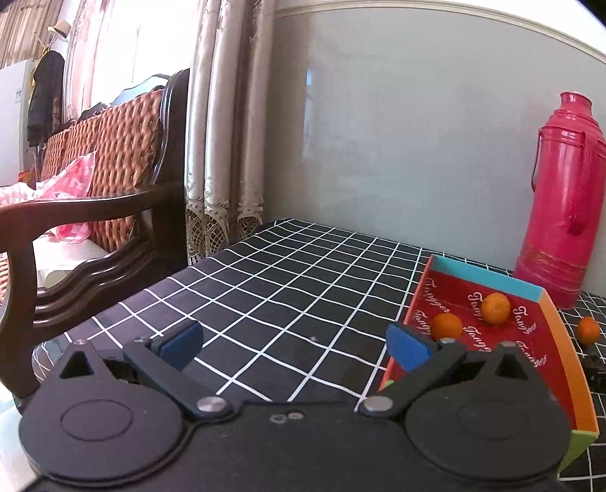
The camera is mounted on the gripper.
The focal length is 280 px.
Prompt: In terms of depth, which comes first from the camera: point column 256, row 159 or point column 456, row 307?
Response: Point column 456, row 307.

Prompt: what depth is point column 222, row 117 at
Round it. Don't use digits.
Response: Fifty-two centimetres.

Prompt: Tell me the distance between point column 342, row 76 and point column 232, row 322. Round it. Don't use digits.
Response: Fifty-five centimetres.

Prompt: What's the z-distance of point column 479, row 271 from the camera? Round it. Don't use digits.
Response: Twenty-nine centimetres.

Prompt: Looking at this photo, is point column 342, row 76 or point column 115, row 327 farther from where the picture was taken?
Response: Point column 342, row 76.

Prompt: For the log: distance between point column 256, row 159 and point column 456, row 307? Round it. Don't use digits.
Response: Forty-nine centimetres.

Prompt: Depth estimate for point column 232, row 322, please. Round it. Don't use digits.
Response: Twenty-seven centimetres.

